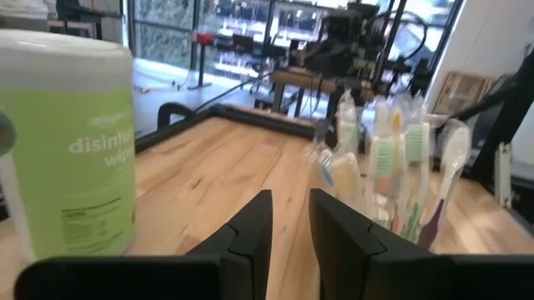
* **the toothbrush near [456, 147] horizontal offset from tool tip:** Right 12 centimetres.
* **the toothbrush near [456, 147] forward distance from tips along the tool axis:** 9 centimetres.
